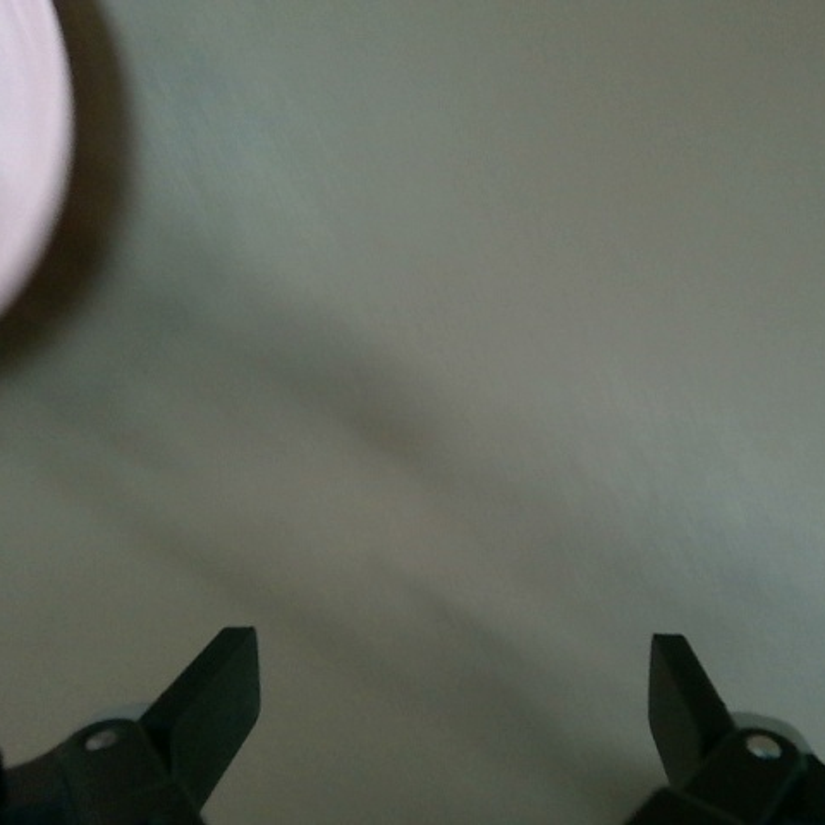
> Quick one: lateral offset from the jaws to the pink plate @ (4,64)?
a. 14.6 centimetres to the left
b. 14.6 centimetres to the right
a. 14.6 centimetres to the left
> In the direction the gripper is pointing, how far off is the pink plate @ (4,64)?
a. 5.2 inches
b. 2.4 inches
b. 2.4 inches
